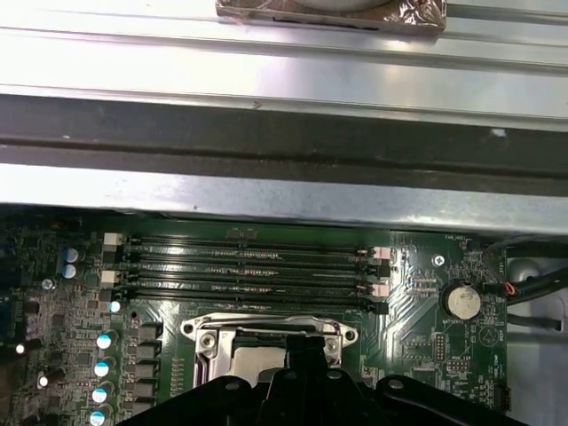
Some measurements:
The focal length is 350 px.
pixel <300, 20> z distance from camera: 243 millimeters
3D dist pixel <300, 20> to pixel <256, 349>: 217 millimeters
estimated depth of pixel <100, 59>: 241 millimeters
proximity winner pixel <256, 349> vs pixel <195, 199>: pixel <195, 199>
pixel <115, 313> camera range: 201 millimeters
